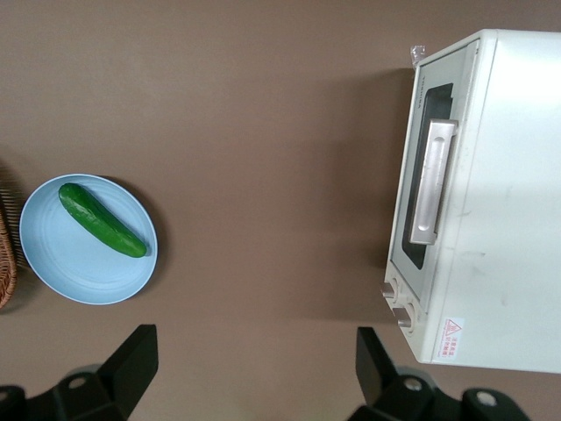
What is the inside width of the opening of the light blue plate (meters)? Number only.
0.214
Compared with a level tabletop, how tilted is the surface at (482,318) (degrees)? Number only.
1
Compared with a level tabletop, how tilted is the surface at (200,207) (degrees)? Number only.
0
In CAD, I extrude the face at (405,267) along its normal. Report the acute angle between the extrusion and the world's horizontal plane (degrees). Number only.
3
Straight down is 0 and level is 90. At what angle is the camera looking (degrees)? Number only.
15
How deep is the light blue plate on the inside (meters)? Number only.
0.017
